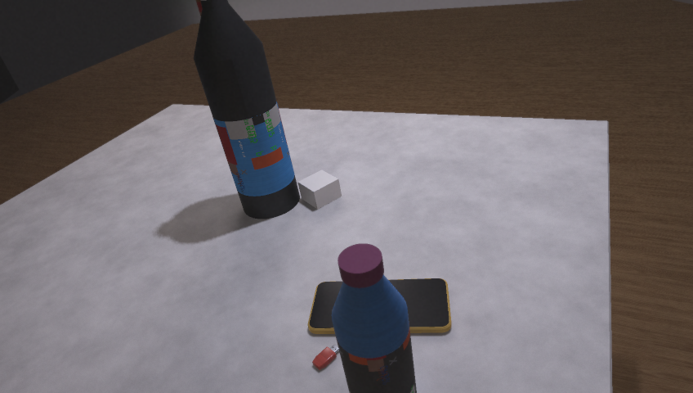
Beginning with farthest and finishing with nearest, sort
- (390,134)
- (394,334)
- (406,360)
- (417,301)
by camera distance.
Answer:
1. (390,134)
2. (417,301)
3. (406,360)
4. (394,334)

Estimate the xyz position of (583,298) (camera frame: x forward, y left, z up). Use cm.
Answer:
(46.0, -23.8, -10.3)

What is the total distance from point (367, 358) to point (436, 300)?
6.94 inches

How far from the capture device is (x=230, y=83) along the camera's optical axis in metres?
0.556

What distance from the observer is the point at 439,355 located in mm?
430

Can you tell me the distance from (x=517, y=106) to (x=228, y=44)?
7.330 ft

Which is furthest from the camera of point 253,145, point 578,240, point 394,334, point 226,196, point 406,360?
point 226,196

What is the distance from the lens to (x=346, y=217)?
63.9cm

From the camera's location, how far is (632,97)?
2.364m

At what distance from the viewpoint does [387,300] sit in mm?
311

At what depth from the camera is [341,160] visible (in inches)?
30.78

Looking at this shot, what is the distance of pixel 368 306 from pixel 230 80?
1.189 feet

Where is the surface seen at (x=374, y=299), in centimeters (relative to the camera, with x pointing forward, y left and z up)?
(30.6, -1.9, -6.9)

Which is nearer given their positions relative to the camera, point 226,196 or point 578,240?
point 578,240

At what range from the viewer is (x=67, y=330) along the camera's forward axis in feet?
1.751

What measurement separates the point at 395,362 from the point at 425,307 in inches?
5.90

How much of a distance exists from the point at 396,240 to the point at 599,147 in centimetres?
36.1

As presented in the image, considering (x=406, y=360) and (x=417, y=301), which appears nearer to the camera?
(x=406, y=360)

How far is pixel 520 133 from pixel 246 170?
17.96 inches

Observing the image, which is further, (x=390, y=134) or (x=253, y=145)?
(x=390, y=134)

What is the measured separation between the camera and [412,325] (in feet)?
1.489

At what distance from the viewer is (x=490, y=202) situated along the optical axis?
0.617 metres

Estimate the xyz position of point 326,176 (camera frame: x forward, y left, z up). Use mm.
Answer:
(680, 30, 30)
